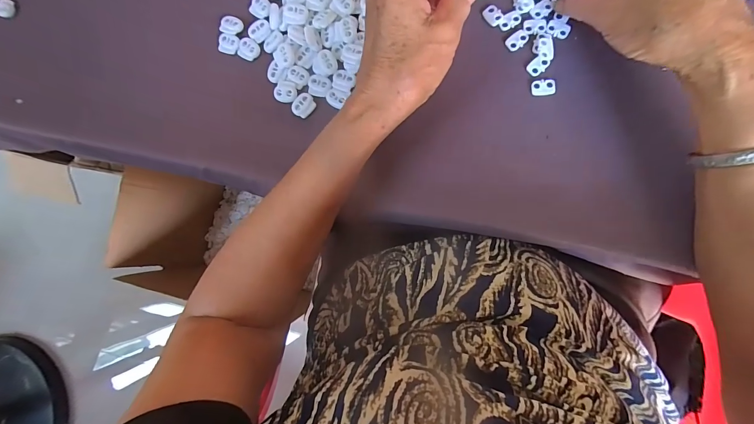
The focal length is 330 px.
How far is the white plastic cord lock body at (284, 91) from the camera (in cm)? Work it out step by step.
Endpoints: (273, 92), (297, 92)
Actual size ≈ 2.3 cm
Apparent size = 297 - 273 = 24 px
Depth = focal length · actual size / apparent size = 330 · 2.3 / 24 = 31.6 cm
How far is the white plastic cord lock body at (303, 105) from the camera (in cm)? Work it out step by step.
Endpoints: (312, 96), (294, 114)
Actual size ≈ 2.4 cm
Apparent size = √((312 - 294)² + (114 - 96)²) = 25 px
Depth = focal length · actual size / apparent size = 330 · 2.4 / 25 = 31.7 cm
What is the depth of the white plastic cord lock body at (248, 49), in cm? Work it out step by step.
Endpoints: (236, 52), (260, 52)
Actual size ≈ 2.3 cm
Apparent size = 260 - 236 = 24 px
Depth = focal length · actual size / apparent size = 330 · 2.3 / 24 = 31.6 cm
